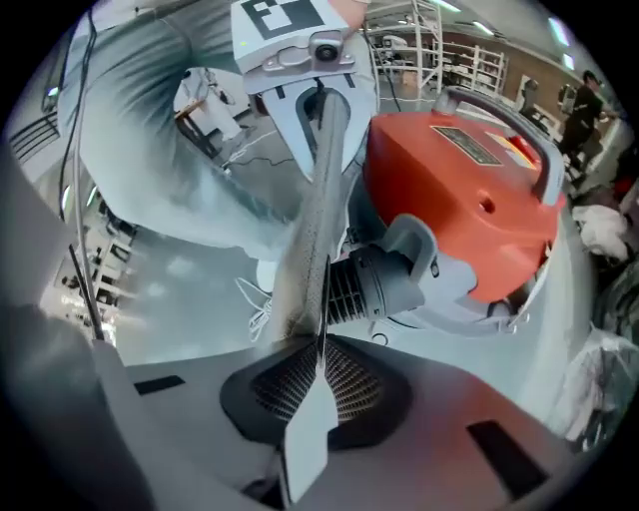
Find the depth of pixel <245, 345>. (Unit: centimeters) 49.5 cm
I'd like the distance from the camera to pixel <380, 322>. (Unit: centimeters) 32.8 cm
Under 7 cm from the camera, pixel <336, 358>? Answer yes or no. no
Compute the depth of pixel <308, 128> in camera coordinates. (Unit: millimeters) 112 mm
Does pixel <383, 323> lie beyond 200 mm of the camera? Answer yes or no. yes
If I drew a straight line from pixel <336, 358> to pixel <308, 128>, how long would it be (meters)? 0.191 m
